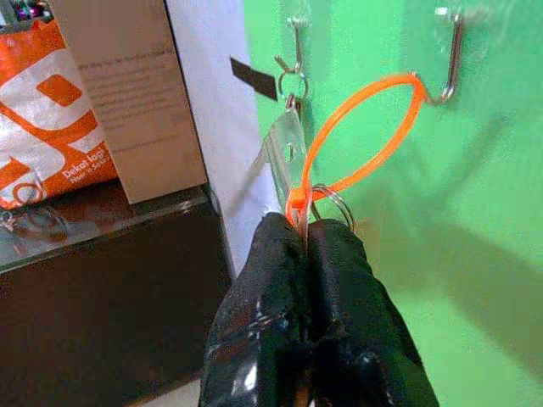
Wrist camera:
**Question:** how far past point (530,68) is point (123,55), depth-wise
**Answer:** 45.8 centimeters

**Question:** Tell me if point (419,170) is farther away than point (77,248). Reply YES or NO.
**Answer:** NO

**Question:** Is it point (9,64) or point (510,152) that's farther from the camera?
**Answer:** point (9,64)

**Question:** Quick one: depth of point (232,239)?
**Answer:** 67.1 centimeters

**Question:** Give the 3D distance separating point (9,64) and point (419,170).
**Answer:** 73.9 centimeters

